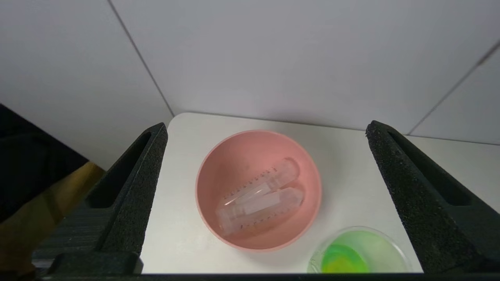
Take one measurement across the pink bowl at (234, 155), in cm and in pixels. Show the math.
True span ≈ 14.9 cm
Opposite edges: (196, 190), (321, 190)
Span in pixels = 321 − 196 = 125 px
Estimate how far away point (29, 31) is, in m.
0.324
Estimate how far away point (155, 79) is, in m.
0.375
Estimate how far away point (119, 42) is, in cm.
31.8
